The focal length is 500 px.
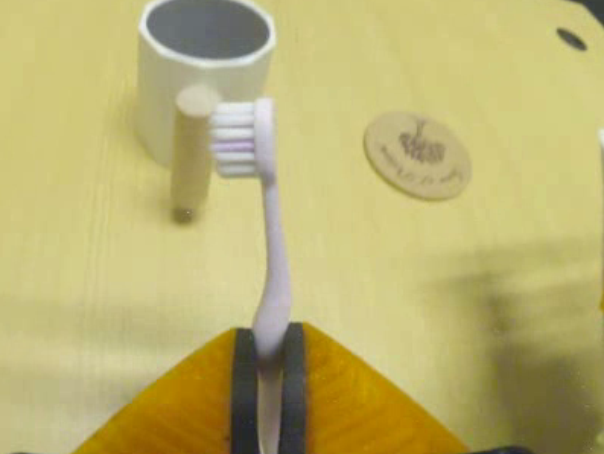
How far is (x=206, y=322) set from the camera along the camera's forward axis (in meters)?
0.290

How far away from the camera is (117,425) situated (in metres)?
0.098

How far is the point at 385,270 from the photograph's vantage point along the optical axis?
0.345 meters

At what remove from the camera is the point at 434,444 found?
0.310 feet

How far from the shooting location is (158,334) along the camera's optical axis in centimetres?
27.6

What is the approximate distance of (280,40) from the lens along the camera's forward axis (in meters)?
0.469

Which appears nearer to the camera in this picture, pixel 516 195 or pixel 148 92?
pixel 148 92

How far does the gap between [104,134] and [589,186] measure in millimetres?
479

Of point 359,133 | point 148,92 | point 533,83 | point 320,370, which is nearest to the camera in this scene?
point 320,370

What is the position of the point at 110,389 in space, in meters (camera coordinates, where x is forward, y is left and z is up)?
(0.251, 0.105, -0.110)

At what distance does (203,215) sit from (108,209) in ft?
0.214

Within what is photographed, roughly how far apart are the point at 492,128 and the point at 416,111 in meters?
0.089

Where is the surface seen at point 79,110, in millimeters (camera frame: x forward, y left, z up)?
(354, 180, 102)

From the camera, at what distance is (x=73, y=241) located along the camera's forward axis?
0.291 m

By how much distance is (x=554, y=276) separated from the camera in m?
0.383

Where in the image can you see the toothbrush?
[270, 214]

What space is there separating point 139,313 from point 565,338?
0.323 m

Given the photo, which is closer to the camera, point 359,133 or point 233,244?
point 233,244
